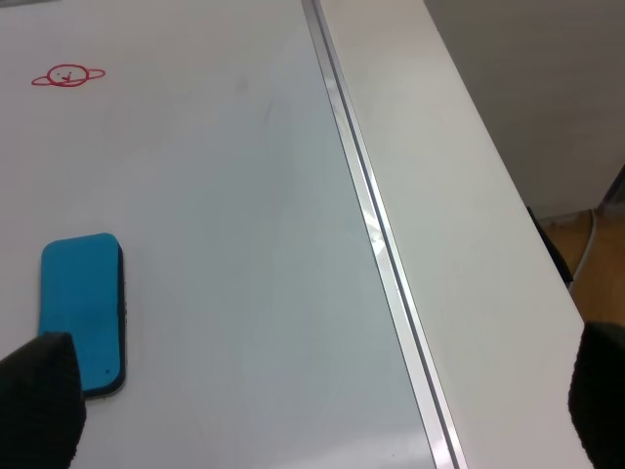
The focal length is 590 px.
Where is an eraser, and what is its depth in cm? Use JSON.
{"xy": [84, 312], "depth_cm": 39.9}
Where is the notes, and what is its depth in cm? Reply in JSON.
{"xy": [67, 75], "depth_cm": 58.1}
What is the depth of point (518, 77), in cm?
74.6
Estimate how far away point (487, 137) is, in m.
0.511
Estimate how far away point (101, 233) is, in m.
0.454
